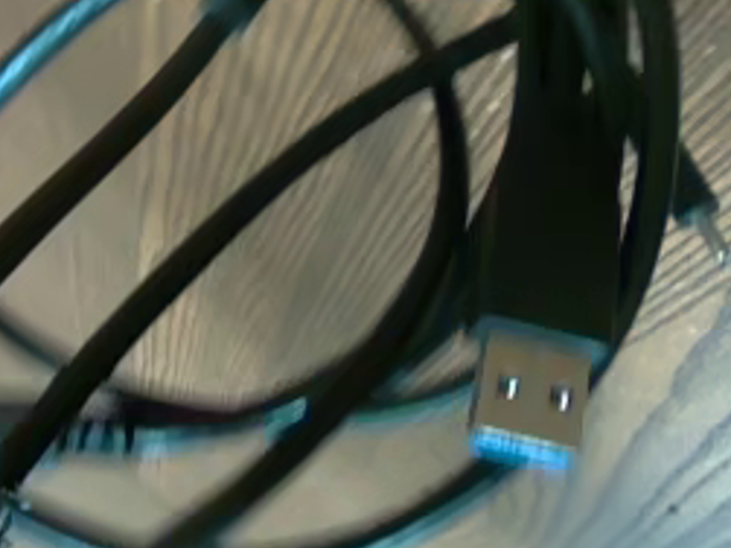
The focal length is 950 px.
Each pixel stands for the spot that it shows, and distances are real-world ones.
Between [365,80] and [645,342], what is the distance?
0.099 meters

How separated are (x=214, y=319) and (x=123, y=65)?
15.4cm

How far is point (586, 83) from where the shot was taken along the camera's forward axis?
0.475ft

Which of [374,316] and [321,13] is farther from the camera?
[374,316]

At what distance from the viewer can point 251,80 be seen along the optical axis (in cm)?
26.2

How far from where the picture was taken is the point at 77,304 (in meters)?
0.542

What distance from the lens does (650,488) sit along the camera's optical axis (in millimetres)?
302

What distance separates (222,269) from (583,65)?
251 mm

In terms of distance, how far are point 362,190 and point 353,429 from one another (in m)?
0.181

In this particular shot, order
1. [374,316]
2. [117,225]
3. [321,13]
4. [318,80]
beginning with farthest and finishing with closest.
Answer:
[117,225] → [374,316] → [318,80] → [321,13]

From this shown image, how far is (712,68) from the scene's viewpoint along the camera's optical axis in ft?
0.544

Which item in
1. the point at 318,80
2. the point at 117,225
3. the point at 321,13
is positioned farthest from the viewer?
the point at 117,225

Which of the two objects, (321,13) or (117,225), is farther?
(117,225)

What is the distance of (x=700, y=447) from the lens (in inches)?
10.46

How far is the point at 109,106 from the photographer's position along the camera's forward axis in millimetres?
329

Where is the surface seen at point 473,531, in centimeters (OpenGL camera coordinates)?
(5.0, -11.6, -43.8)

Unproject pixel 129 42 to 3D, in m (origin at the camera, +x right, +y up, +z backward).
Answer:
(-0.071, 0.070, -0.287)

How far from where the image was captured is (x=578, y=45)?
0.480 ft

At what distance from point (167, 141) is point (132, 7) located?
0.060m

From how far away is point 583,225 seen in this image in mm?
131

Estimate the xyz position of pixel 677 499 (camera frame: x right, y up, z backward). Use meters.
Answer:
(0.098, -0.071, -0.297)

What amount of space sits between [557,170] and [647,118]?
2.0 centimetres
